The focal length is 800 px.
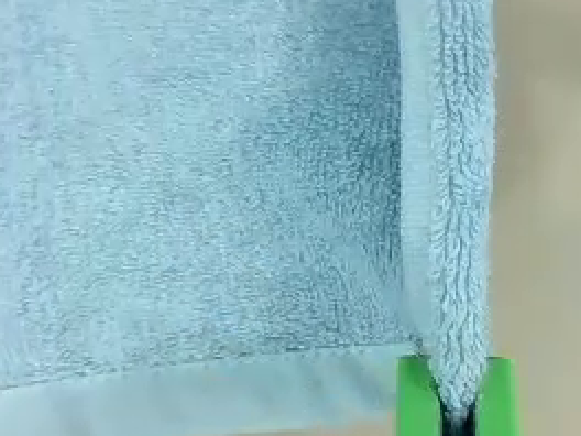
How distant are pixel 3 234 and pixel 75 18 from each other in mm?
55

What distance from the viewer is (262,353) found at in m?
0.20

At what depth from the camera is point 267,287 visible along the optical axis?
194 millimetres

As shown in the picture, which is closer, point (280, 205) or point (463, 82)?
point (463, 82)

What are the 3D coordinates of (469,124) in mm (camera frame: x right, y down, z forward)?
(32, -17, 140)

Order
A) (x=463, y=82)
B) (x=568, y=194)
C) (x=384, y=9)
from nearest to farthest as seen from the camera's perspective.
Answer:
(x=463, y=82) < (x=384, y=9) < (x=568, y=194)

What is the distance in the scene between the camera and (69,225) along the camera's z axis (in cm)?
18.7

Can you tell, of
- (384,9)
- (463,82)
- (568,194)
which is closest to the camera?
(463,82)

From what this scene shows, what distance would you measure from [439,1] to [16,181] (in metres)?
0.11

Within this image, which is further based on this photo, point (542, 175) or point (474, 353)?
point (542, 175)

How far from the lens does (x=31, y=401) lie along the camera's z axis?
0.20 m

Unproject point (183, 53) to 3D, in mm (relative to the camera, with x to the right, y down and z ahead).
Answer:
(-24, -36, 175)

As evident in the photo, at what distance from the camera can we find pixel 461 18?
0.456ft

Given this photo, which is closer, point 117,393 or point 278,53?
point 278,53

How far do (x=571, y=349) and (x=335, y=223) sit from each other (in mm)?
79

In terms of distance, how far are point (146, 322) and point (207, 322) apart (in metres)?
0.02

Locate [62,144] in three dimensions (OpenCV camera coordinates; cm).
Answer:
(-5.3, -1.7, 18.1)

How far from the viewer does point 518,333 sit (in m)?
0.21

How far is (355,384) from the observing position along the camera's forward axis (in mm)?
205

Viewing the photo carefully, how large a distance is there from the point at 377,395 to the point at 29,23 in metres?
0.13

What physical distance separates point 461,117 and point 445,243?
0.075 ft

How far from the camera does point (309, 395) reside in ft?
0.67

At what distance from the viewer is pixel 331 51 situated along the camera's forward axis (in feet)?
0.58
